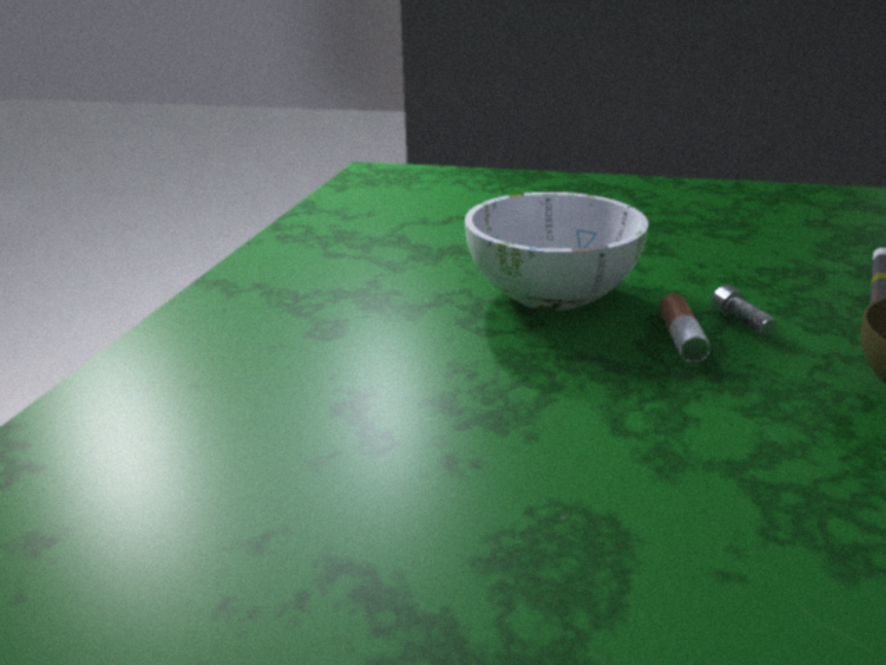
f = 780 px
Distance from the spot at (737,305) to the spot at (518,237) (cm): 13.5
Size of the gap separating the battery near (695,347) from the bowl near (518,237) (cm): 2.2
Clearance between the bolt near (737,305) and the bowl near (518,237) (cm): 4.4
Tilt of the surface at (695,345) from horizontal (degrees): 89
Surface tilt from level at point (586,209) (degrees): 84
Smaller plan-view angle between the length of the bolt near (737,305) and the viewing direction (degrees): 18
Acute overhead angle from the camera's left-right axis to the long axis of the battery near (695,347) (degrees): 88
